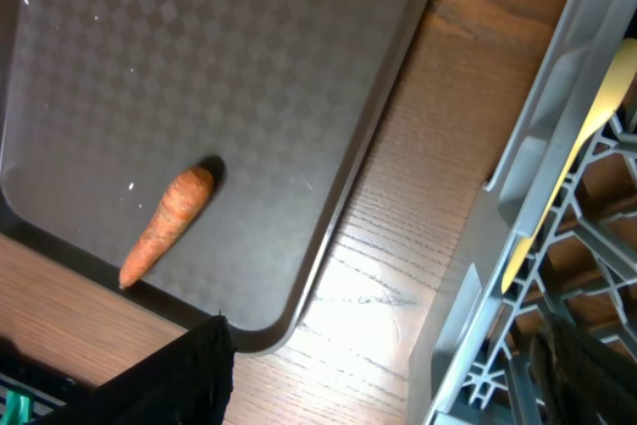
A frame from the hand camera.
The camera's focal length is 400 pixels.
> Scanning this image right to left, as in Arabic, would you reach the orange carrot before or after the centre?
After
> With the camera's rightward direction counted as positive, is the sideways correction the gripper needs to line up with the orange carrot negative or positive?
Negative
